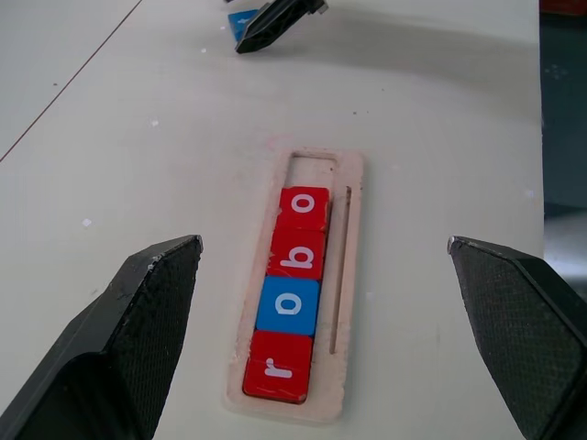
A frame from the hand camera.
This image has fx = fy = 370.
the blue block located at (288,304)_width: 31 mm
